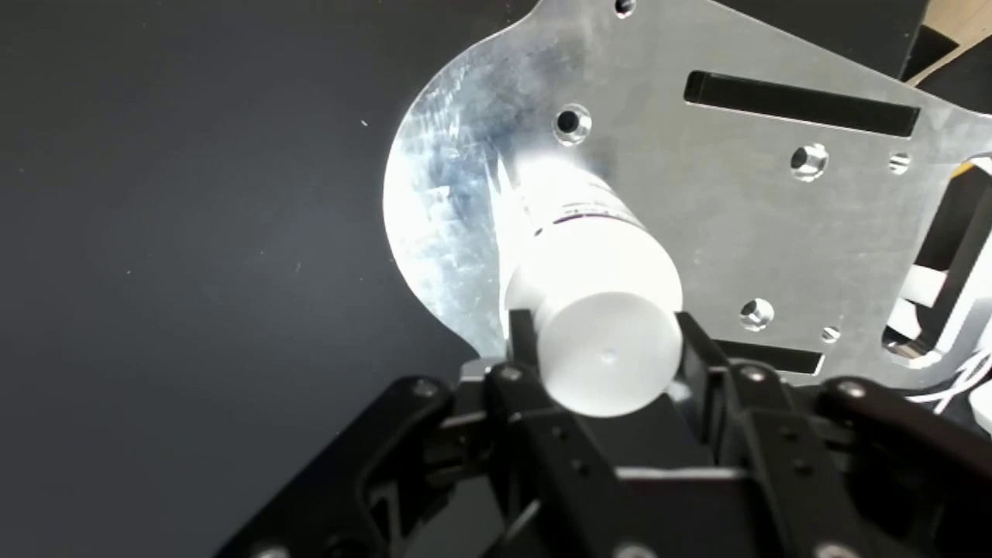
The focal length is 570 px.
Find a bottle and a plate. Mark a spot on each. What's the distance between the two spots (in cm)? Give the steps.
Bottle: at (596, 248), depth ≈ 16.2 cm
Plate: at (659, 193), depth ≈ 23.6 cm
Gap across the image ≈ 4.7 cm
Depth gap = 23.6 - 16.2 = 7.4 cm
Distance = √(gap across the image² + depth gap²) = √(4.7² + 7.4²) = 8.8 cm
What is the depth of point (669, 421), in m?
0.305
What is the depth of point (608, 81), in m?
0.218
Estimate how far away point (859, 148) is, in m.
0.232
